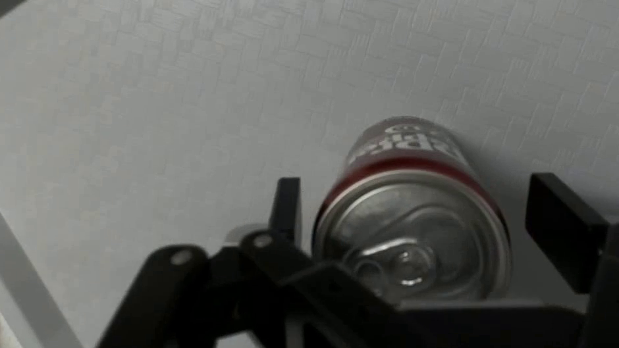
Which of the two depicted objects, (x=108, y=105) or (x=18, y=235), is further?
(x=18, y=235)

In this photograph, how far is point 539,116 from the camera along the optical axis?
214mm

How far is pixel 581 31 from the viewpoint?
0.202m

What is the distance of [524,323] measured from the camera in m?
0.089

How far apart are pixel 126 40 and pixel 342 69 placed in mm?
111

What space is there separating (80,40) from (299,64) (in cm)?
11.5

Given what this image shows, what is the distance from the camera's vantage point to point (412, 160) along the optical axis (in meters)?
0.140

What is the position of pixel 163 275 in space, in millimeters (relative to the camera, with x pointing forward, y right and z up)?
(106, -31, -22)

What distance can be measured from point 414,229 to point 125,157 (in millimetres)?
179

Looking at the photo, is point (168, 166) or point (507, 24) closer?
point (507, 24)

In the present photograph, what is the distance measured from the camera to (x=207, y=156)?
249 mm

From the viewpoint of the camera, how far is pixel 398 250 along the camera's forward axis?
0.134 meters

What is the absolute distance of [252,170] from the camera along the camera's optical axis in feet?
0.807

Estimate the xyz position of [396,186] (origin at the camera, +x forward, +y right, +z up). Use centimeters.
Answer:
(13.6, 2.5, -0.3)

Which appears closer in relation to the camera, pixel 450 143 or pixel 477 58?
pixel 450 143

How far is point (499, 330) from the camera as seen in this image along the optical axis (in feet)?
0.289

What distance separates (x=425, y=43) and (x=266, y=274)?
0.152 metres

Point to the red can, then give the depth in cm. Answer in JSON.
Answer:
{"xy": [420, 228], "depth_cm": 13.3}
